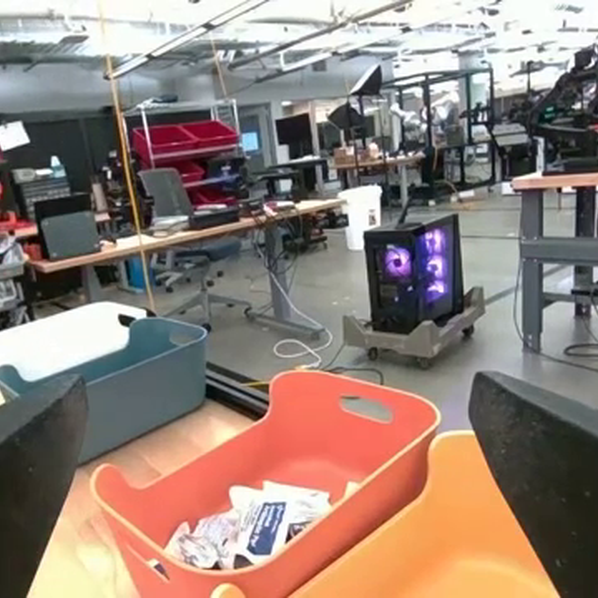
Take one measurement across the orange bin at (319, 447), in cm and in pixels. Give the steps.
True size ≈ 22.0 cm
Opposite edges: (126, 565), (434, 408)
Apparent size = sqrt((434 - 126)^2 + (565 - 408)^2) = 346 px
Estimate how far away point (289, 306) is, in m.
3.17
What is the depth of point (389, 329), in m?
2.65
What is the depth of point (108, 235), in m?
2.87
